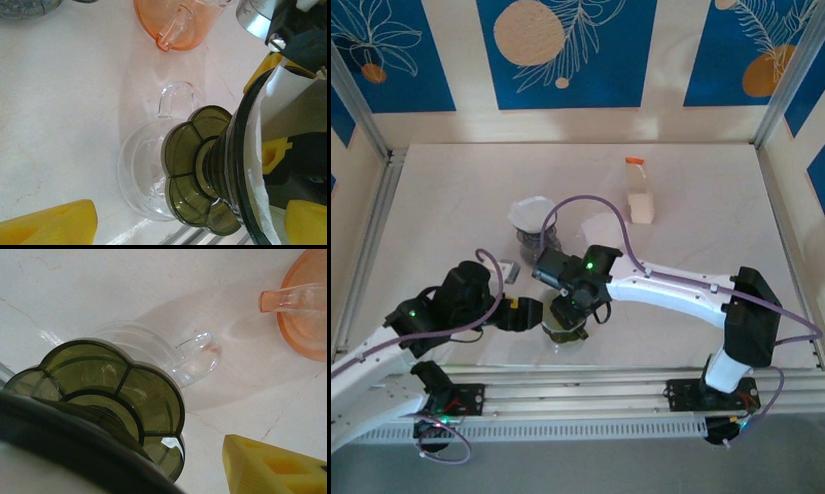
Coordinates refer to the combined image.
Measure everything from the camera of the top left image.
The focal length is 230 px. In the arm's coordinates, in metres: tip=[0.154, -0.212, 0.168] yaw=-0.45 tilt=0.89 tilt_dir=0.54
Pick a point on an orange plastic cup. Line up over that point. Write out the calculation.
Orange plastic cup: pixel (181, 15)
Spot straight below the gripper: (100, 197)
Error right in the picture ≈ 0.043 m
Error up in the picture ≈ 0.168 m
Picture right, in the arm's axes = (cos(yaw), sin(yaw)) = (cos(-0.45), sin(-0.45)) = (0.900, -0.435)
Picture up, in the arm's axes = (-sin(yaw), cos(yaw)) = (0.435, 0.900)
Move = error right · picture right + error up · picture up = 0.043 · (0.900, -0.435) + 0.168 · (0.435, 0.900) = (0.112, 0.132) m
Target = tip + move = (0.154, -0.212) + (0.112, 0.132) = (0.266, -0.080) m
Length of the move = √(0.112² + 0.132²) = 0.173 m
Lined up to begin with (within 0.02 m)? 0.173 ≥ 0.02, so no
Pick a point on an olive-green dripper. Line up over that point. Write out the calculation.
Olive-green dripper: pixel (198, 180)
Spot straight below the gripper: (100, 197)
Error right in the picture ≈ 0.042 m
Error up in the picture ≈ 0.015 m
Picture right, in the arm's axes = (cos(yaw), sin(yaw)) = (cos(-0.45), sin(-0.45)) = (0.900, -0.435)
Picture up, in the arm's axes = (-sin(yaw), cos(yaw)) = (0.435, 0.900)
Move = error right · picture right + error up · picture up = 0.042 · (0.900, -0.435) + 0.015 · (0.435, 0.900) = (0.044, -0.005) m
Target = tip + move = (0.154, -0.212) + (0.044, -0.005) = (0.198, -0.217) m
Length of the move = √(0.044² + (-0.005)²) = 0.044 m
Lined up to begin with (within 0.02 m)? 0.044 ≥ 0.02, so no
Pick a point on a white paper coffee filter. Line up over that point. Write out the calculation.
White paper coffee filter: pixel (298, 102)
Spot straight below the gripper: (100, 197)
Error right in the picture ≈ 0.062 m
Error up in the picture ≈ 0.054 m
Picture right, in the arm's axes = (cos(yaw), sin(yaw)) = (cos(-0.45), sin(-0.45)) = (0.900, -0.435)
Picture up, in the arm's axes = (-sin(yaw), cos(yaw)) = (0.435, 0.900)
Move = error right · picture right + error up · picture up = 0.062 · (0.900, -0.435) + 0.054 · (0.435, 0.900) = (0.079, 0.022) m
Target = tip + move = (0.154, -0.212) + (0.079, 0.022) = (0.233, -0.190) m
Length of the move = √(0.079² + 0.022²) = 0.082 m
Lined up to begin with (within 0.02 m)? 0.082 ≥ 0.02, so no
